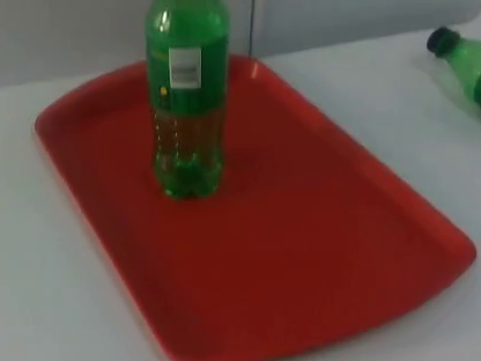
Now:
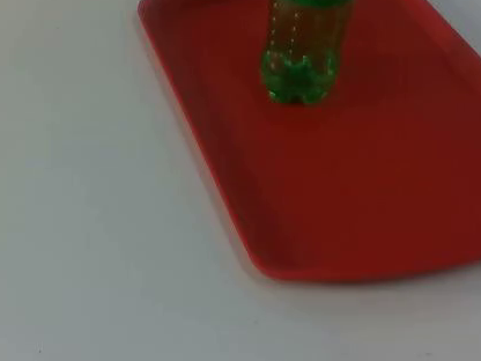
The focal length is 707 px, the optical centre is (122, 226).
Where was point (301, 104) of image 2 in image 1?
[195, 199]
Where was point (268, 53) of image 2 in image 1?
[158, 157]
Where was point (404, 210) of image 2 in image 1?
[300, 286]
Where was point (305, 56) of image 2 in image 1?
[195, 153]
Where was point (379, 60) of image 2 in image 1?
[261, 150]
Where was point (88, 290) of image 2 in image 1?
out of view
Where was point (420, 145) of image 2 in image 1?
[306, 224]
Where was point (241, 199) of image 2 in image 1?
[150, 296]
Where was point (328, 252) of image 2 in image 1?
[237, 337]
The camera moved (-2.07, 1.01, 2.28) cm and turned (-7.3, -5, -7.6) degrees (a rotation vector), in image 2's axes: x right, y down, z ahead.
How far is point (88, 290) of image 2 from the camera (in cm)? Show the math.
In image 1: out of view, so can't triangulate
Depth: about 47.4 cm
